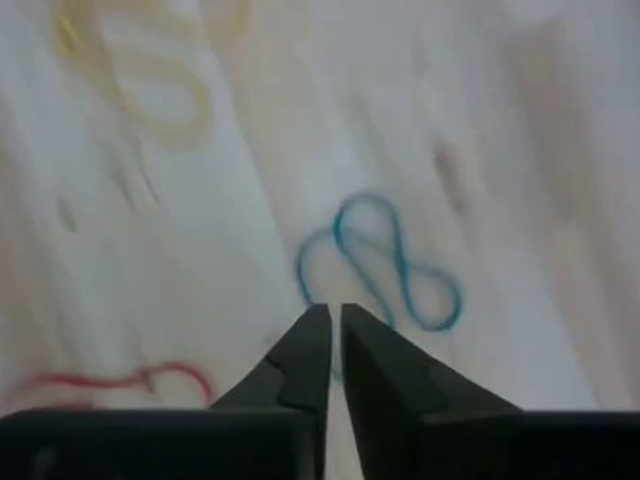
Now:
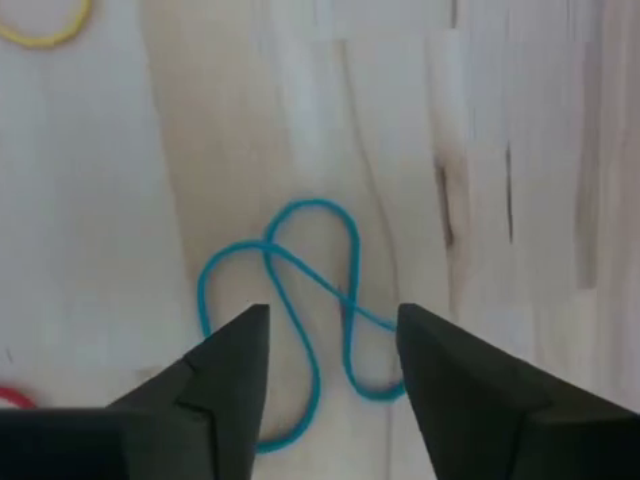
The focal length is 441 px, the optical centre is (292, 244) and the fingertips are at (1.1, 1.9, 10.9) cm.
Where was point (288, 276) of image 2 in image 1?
[355, 249]
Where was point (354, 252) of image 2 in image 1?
[396, 228]
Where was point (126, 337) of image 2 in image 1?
[252, 311]
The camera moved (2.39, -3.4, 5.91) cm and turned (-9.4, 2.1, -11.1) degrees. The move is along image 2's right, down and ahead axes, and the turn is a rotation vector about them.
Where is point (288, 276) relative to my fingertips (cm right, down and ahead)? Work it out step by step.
Match in image 1: (355, 249)
Lens distortion: small
Without the rotation = (355, 249) rotated by (9.4, -2.1, 11.1) degrees = (344, 187)
Parallax in y = 187 − 276 = -89 px
Pixels from centre = 187 − 244 = -57 px
Depth = (focal length × move down − pixels from centre × move ahead) / parallax = (441 × (-3.4) − (-57) × 5.91) / (-89) = (-1499.4 − (-336.87)) / (-89) = -1162.53 / (-89) = 13.1 cm
Right of the camera = (x − centre x) × depth / focal length = (288 − 292) × 13.1 / 441 = -0.1 cm
Down from the camera = (y − centre y) × depth / focal length = (276 − 244) × 13.1 / 441 = 1.0 cm
Offset = (right, down, depth) − fingertips = (-0.1, 1.0, 13.1) − (1.1, 1.9, 10.9) = (-1.2, -0.9, 2.2) cm
Between the fingers? no
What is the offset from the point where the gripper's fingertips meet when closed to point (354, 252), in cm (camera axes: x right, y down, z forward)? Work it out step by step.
Match in image 1: (396, 228)
Lens distortion: small
Without the rotation = (396, 228) rotated by (9.4, -2.1, 11.1) degrees = (389, 174)
Parallax in y = 174 − 252 = -78 px
Pixels from centre = 174 − 244 = -70 px
Depth = (focal length × move down − pixels from centre × move ahead) / parallax = (441 × (-3.4) − (-70) × 5.91) / (-78) = (-1499.4 − (-413.7)) / (-78) = -1085.7 / (-78) = 13.9 cm
Right of the camera = (x − centre x) × depth / focal length = (354 − 292) × 13.9 / 441 = 2.0 cm
Down from the camera = (y − centre y) × depth / focal length = (252 − 244) × 13.9 / 441 = 0.3 cm
Offset = (right, down, depth) − fingertips = (2.0, 0.3, 13.9) − (1.1, 1.9, 10.9) = (0.9, -1.6, 3.0) cm
Between the fingers? no
